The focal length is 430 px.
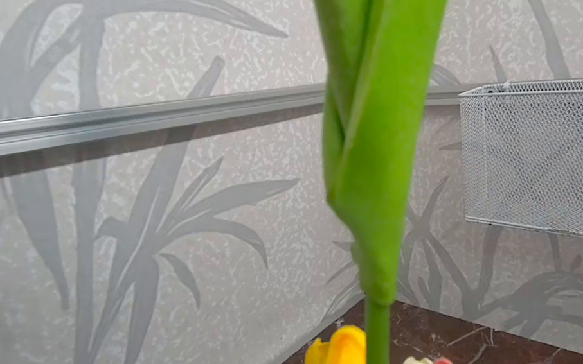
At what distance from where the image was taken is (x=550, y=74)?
576 millimetres

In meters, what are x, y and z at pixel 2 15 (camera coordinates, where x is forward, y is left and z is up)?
(0.480, 0.270, 0.151)

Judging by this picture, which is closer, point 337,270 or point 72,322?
point 72,322

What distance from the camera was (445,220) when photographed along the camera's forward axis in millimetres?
760

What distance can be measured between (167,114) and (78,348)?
268 millimetres

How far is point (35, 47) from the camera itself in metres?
0.499

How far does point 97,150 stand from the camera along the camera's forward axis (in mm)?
546

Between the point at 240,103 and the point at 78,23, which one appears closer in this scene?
the point at 78,23

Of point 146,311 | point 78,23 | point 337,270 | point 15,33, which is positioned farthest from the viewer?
point 337,270

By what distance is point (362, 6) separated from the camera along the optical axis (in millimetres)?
61

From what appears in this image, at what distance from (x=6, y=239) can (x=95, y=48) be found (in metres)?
0.207

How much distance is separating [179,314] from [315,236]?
27.0 cm

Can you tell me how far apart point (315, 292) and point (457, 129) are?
380 mm

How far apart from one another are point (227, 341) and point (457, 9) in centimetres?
60.5

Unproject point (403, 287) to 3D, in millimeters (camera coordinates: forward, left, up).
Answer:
(866, -234, -204)

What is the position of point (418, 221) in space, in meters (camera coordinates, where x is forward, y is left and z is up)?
(0.805, -0.248, -0.072)

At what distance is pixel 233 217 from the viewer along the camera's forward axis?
2.231 feet

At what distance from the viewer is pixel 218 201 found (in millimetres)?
661

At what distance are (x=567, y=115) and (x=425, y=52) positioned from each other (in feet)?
2.050

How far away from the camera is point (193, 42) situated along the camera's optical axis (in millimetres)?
613

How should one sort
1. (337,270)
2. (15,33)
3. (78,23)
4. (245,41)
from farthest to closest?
1. (337,270)
2. (245,41)
3. (78,23)
4. (15,33)

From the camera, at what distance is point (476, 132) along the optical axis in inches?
23.20

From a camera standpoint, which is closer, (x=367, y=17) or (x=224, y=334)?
(x=367, y=17)
